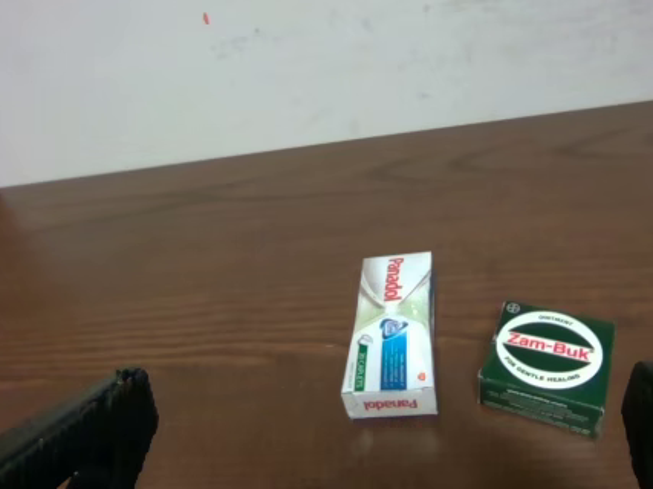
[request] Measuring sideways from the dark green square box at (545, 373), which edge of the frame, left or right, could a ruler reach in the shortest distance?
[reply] right
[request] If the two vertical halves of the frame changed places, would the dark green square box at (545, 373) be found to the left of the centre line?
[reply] yes
